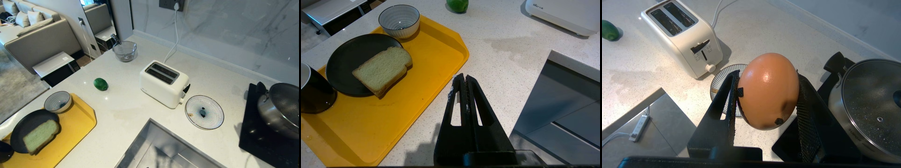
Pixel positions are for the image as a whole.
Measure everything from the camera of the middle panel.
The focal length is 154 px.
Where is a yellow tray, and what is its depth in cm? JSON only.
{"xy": [432, 70], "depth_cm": 41.9}
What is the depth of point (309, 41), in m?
1.52
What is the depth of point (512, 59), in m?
0.44
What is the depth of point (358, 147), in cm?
31.9
